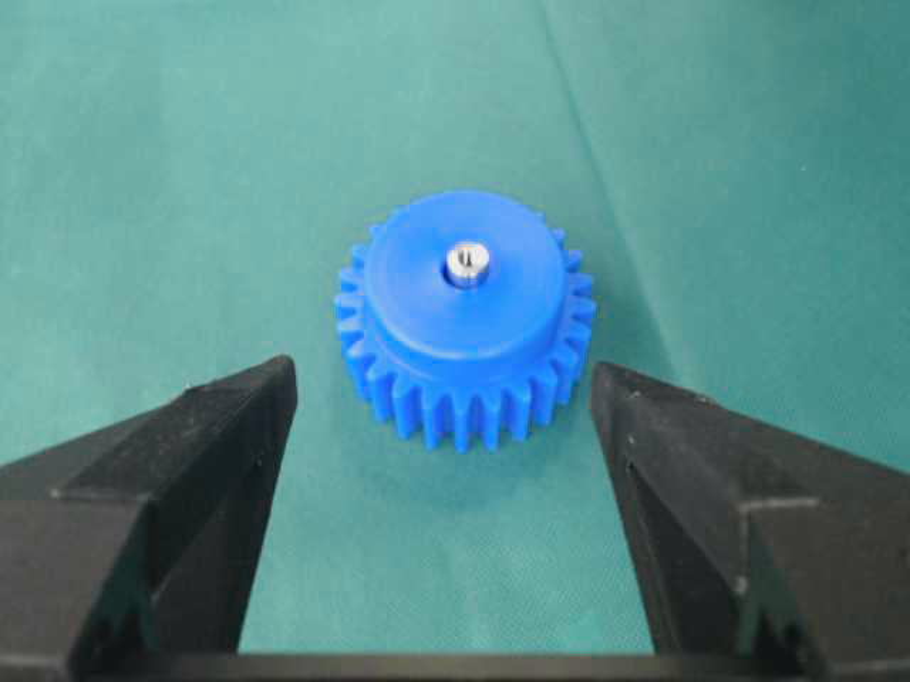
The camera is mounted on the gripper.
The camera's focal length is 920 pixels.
* **estimated width of the gear @ [464, 317]:** 78 mm.
* **the shaft @ [467, 262] z-depth:** 267 mm.
